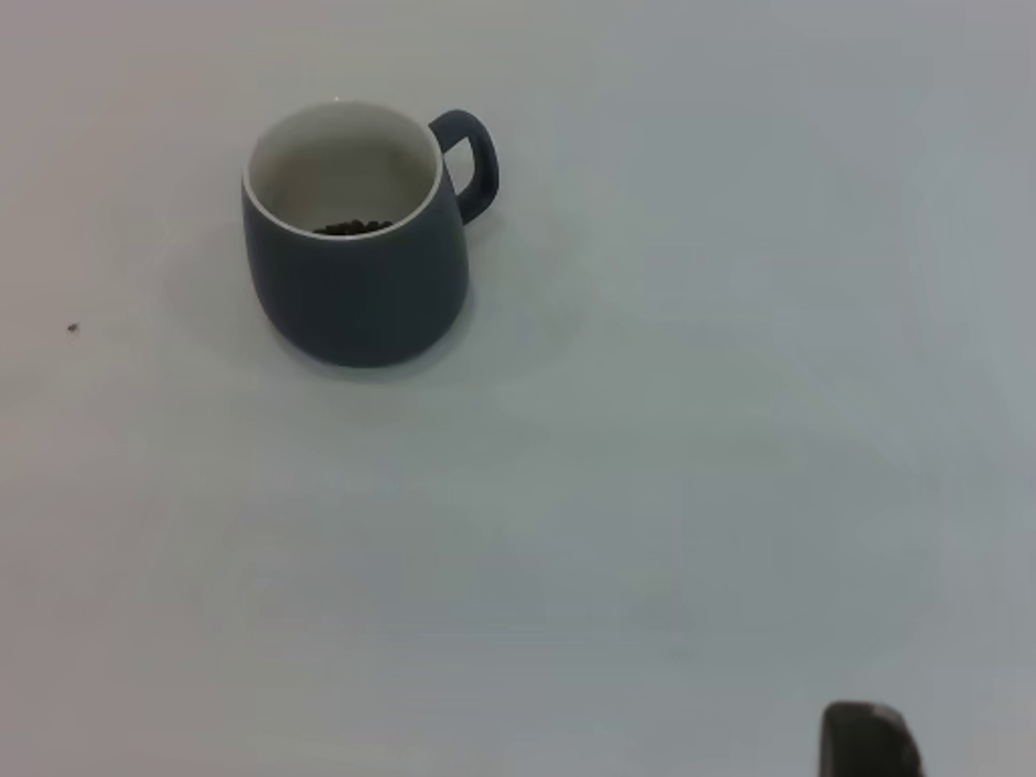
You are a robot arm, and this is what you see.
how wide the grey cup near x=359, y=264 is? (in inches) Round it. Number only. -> 3
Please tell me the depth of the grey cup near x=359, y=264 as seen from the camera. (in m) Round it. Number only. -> 0.47
